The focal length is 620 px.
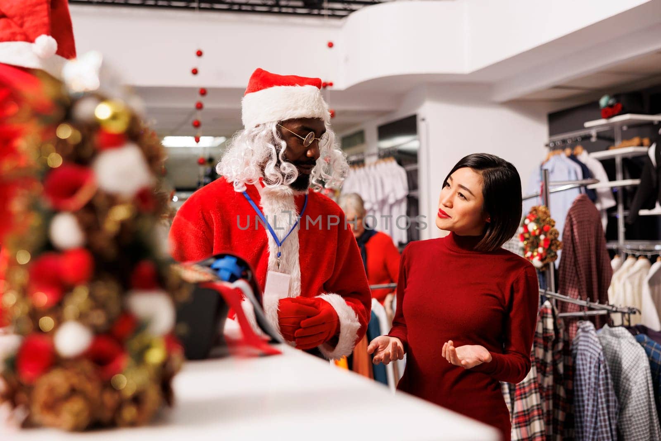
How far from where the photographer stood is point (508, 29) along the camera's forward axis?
4.84 metres

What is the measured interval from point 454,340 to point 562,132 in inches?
201

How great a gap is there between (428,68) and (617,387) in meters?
3.39

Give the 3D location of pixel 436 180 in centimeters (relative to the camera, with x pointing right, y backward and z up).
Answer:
(102, -596, 38)

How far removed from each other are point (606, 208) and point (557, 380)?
10.1 ft

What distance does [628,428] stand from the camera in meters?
2.67

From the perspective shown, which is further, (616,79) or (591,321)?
(616,79)

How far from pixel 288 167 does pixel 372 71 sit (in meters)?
3.94

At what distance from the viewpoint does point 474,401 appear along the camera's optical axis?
5.01ft

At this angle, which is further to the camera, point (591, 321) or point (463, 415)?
point (591, 321)

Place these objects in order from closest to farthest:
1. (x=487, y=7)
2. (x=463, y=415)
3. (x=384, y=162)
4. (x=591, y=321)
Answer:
1. (x=463, y=415)
2. (x=591, y=321)
3. (x=487, y=7)
4. (x=384, y=162)

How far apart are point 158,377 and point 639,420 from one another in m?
2.72

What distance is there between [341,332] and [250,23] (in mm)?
4484

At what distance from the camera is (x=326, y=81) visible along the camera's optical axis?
5.82 m

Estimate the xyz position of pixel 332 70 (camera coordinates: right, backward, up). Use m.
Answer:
(0.02, -5.83, 1.40)

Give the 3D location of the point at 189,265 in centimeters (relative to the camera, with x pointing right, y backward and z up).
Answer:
(-16, -71, -5)

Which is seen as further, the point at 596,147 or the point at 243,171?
the point at 596,147

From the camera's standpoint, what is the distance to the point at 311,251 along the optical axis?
1794 millimetres

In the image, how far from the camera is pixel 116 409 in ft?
1.40

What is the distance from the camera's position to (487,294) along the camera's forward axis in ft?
5.08

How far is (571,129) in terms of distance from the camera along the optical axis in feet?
19.6

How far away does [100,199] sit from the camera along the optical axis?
0.43 m

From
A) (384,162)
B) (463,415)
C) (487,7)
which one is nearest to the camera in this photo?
(463,415)
